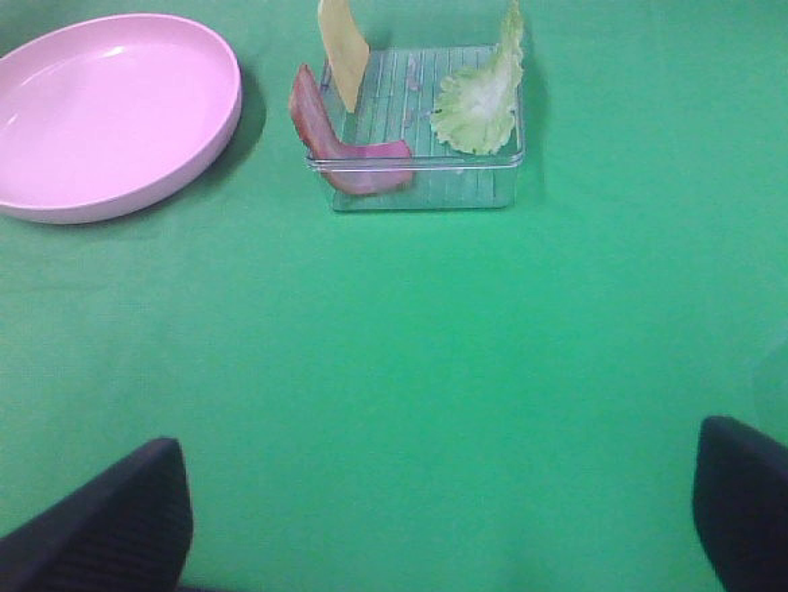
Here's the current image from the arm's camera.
Operator: A point further along the ray from the bacon strip at (306,107) past the lettuce at (474,107) lies on which side of the lettuce at (474,107), left or right?
Options: right | left
Robot: right
Operator: Suppose the lettuce at (474,107) is pushed on its left side, camera view. Does it slide toward the bacon strip at (306,107)?
Options: no | yes
Robot: no
Operator: If the camera were rotated 180 degrees about its viewing axis, would the cheese at (348,53) appear to the right of the gripper?
Options: no | yes
Robot: yes
